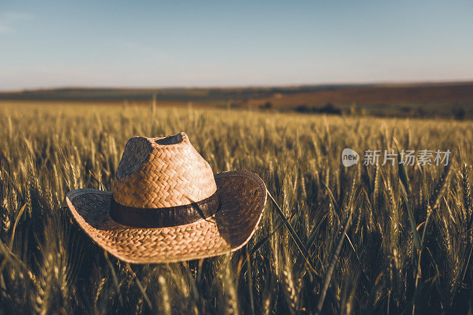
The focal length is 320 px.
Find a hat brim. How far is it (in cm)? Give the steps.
Pixel: (175, 237)
Endpoints: (87, 232), (261, 216)
Apparent size = √((261 − 87)² + (232 − 216)²) = 175 px
Actual size ≈ 30.1 cm
Distance from the camera = focal length × actual size ÷ apparent size = 320 × 30.1 ÷ 175 = 55.0 cm
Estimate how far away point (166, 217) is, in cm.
54.8
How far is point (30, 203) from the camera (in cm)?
66.6
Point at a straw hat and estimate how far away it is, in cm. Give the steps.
Pixel: (170, 205)
Endpoints: (67, 205), (264, 203)
Apparent size = √((264 − 67)² + (205 − 203)²) = 197 px
Actual size ≈ 34.2 cm
Distance from the camera = focal length × actual size ÷ apparent size = 320 × 34.2 ÷ 197 = 55.6 cm
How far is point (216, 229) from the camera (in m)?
0.57
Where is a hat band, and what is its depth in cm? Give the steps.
Pixel: (164, 214)
Endpoints: (112, 217), (219, 209)
Apparent size = √((219 − 112)² + (217 − 209)²) = 107 px
Actual size ≈ 18.4 cm
Distance from the camera = focal length × actual size ÷ apparent size = 320 × 18.4 ÷ 107 = 55.0 cm
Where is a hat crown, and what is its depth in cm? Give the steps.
Pixel: (162, 174)
Endpoints: (116, 174), (213, 172)
Apparent size = √((213 − 116)² + (174 − 172)²) = 97 px
Actual size ≈ 16.9 cm
Distance from the camera = focal length × actual size ÷ apparent size = 320 × 16.9 ÷ 97 = 55.8 cm
